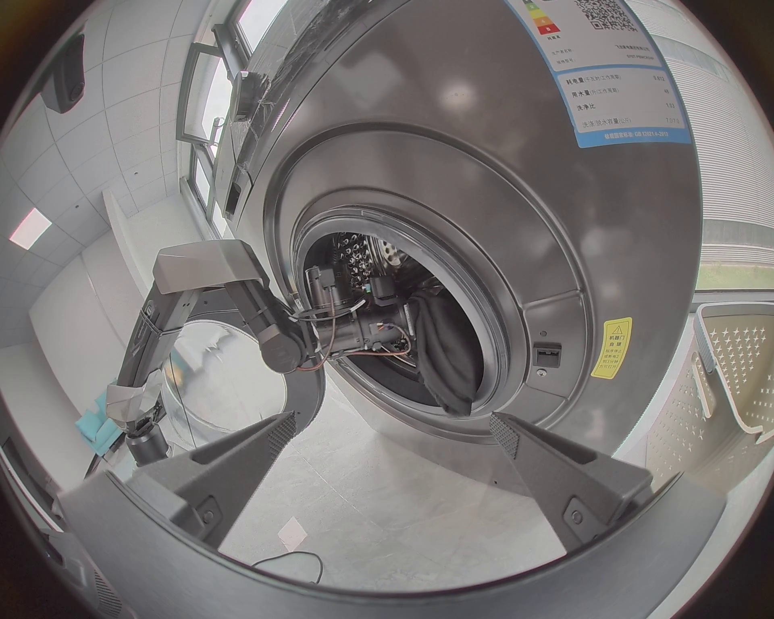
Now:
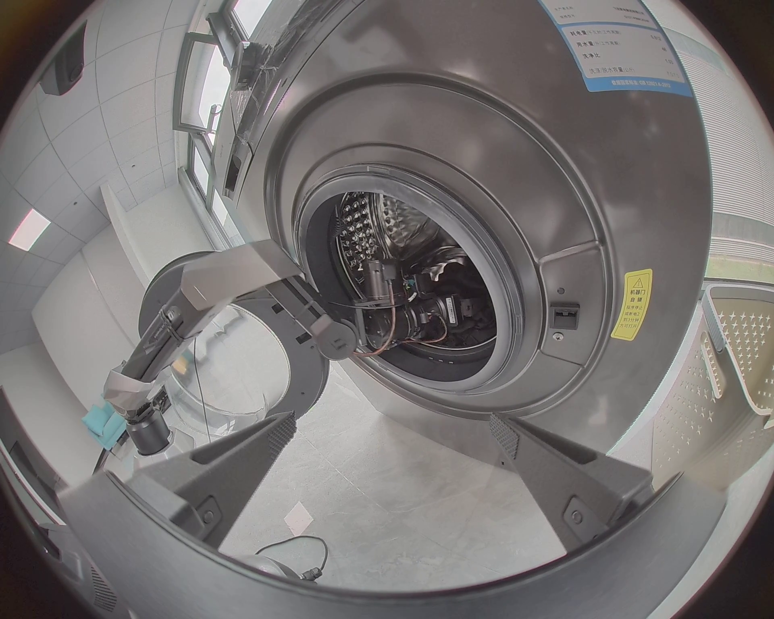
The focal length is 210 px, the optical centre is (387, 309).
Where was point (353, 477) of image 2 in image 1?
[348, 495]
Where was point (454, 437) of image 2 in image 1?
[448, 456]
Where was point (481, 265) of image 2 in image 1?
[467, 307]
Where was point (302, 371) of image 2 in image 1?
[298, 392]
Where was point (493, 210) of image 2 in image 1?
[479, 259]
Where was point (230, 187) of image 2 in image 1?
[230, 211]
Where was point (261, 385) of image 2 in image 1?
[257, 404]
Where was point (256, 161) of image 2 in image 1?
[256, 191]
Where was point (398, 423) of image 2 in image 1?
[393, 442]
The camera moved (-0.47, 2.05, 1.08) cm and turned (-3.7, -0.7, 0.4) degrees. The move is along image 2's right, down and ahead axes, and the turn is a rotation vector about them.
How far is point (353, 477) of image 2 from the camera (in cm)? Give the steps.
Same point in image 1: (348, 495)
Lens distortion: too large to triangulate
Estimated depth ≈ 49.9 cm
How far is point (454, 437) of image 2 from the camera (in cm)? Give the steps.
Same point in image 1: (448, 456)
Lens distortion: too large to triangulate
Estimated depth ≈ 40.0 cm
